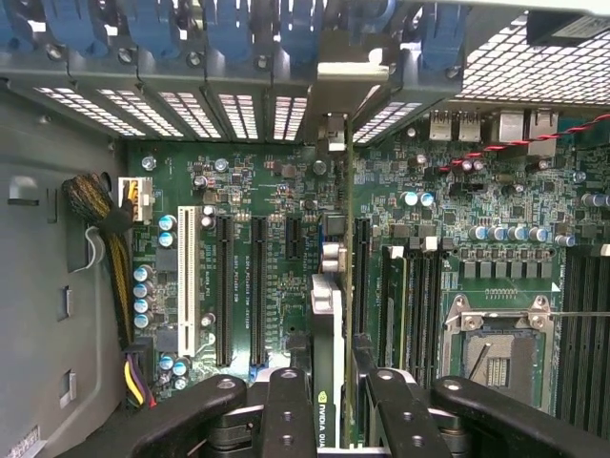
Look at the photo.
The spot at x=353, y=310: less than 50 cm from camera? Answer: yes
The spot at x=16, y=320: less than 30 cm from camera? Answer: yes
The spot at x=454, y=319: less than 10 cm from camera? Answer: no
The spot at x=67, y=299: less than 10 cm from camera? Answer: no
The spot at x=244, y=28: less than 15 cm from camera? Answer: yes
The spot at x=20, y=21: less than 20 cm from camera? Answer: yes
